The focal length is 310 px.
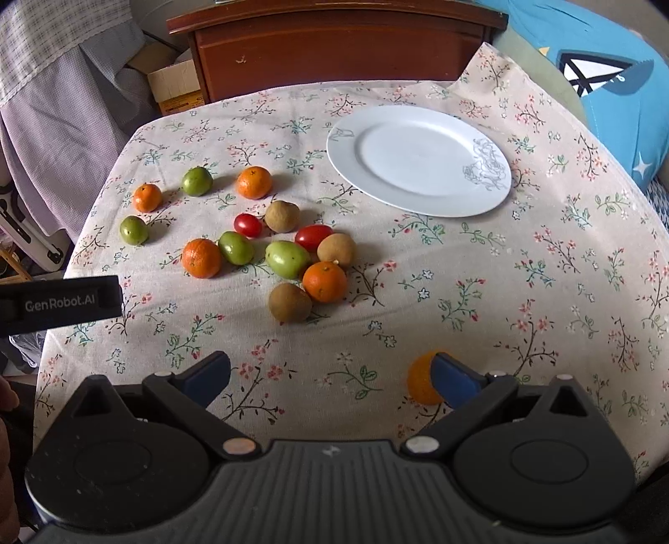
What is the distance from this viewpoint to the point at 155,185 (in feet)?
0.936

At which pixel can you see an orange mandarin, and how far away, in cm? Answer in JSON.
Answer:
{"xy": [325, 281], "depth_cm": 20.7}

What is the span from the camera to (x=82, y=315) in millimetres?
98

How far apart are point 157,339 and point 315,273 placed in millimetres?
133

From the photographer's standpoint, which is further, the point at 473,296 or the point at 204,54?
the point at 204,54

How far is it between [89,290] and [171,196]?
0.761 ft

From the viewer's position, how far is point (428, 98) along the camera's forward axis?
394 millimetres

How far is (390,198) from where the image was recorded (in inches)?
10.41

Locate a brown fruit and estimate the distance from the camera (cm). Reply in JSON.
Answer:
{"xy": [289, 302], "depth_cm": 20.3}

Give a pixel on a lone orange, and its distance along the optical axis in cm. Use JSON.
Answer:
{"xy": [420, 383], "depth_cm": 16.6}

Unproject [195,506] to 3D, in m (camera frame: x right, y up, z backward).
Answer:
(-0.022, -0.037, -0.037)

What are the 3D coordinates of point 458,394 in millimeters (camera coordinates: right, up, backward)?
(48, -42, -104)

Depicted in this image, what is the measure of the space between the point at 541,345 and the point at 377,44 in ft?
1.426

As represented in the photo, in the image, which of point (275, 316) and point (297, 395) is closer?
point (297, 395)

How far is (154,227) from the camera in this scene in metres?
0.276

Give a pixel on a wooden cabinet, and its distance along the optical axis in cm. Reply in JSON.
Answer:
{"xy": [335, 42], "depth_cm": 34.9}

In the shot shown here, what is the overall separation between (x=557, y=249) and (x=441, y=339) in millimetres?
169

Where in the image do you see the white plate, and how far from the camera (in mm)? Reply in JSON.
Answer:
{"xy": [418, 159], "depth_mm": 309}

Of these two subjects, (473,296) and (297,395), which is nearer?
(297,395)

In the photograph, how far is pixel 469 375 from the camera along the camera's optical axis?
0.321ft

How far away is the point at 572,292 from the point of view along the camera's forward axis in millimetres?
217

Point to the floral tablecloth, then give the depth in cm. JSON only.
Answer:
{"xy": [460, 301], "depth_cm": 21.9}

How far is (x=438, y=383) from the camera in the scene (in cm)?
12.3
